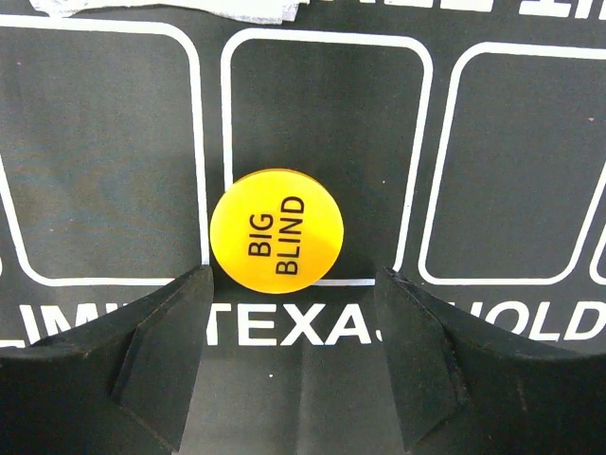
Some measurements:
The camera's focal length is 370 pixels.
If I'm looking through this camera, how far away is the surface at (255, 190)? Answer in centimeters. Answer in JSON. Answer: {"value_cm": 13.3}
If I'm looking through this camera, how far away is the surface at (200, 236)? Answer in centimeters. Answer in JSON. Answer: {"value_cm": 14.4}
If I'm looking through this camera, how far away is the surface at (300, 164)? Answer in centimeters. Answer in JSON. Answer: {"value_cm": 13.6}
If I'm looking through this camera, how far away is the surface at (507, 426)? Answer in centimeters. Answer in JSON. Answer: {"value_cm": 6.0}
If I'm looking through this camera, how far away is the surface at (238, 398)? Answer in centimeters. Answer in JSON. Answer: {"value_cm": 17.7}
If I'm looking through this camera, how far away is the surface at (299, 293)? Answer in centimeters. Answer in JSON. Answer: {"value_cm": 15.7}
